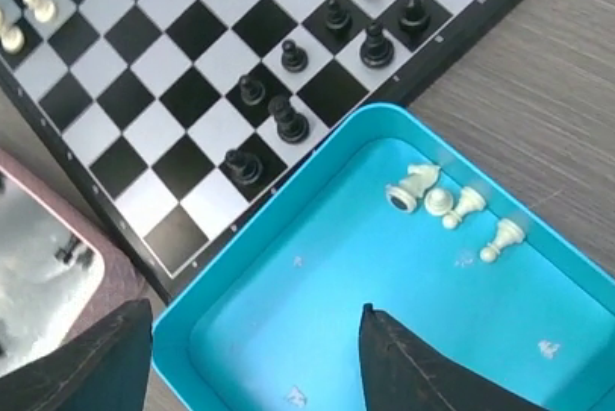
1. To move the off-white pawn at (x=509, y=235) closer to the middle of the picture, which way would it have to go, left or right?
Left.
2. Printing this photo line by line beginning at the top, would the off-white pawn at (x=509, y=235) start printing later than the black chessmen at (x=290, y=122)?
Yes.
3. Measuring sideways from the off-white pawn at (x=509, y=235), which edge of the frame, right or left, could a ruler reach in the shortest distance?
Right.
